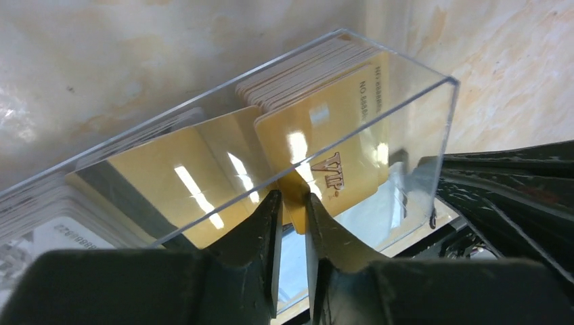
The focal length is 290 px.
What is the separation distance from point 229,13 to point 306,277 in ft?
0.741

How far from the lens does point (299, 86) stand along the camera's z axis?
11.4 centimetres

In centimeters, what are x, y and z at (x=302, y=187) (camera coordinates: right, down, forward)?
(0.5, 1.2, 14.0)

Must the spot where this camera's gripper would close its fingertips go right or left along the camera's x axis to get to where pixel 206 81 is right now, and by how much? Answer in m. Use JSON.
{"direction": "left", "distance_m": 0.036}

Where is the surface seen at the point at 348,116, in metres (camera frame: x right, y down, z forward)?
(0.024, -0.020, 0.125)

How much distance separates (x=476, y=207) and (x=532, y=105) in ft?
0.723

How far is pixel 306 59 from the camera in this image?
12.7cm

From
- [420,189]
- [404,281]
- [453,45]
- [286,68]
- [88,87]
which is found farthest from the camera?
[453,45]

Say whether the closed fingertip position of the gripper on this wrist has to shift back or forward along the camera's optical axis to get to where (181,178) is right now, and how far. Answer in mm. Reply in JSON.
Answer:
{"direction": "back", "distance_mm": 21}

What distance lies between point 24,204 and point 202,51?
8.6 centimetres

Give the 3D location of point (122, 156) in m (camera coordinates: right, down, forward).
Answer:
(-0.066, -0.002, 0.112)

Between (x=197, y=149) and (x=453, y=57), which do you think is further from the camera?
(x=453, y=57)

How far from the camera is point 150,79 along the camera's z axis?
0.113 meters

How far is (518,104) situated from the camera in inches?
10.41

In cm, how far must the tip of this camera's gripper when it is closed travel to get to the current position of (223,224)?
4.2

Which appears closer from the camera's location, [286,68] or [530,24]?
[286,68]

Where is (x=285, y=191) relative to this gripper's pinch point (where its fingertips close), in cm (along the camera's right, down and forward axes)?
(-0.3, -0.5, -0.8)

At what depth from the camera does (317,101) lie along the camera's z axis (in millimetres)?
114

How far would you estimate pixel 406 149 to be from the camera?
0.226m

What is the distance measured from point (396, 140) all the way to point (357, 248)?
0.149m

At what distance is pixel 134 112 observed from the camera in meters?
0.117

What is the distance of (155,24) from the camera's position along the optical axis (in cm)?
10.3

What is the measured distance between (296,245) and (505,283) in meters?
0.200

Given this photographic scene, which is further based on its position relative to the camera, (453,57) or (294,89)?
(453,57)

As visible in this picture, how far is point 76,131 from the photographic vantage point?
0.112m

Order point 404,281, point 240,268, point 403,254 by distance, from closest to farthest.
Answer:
point 404,281, point 240,268, point 403,254
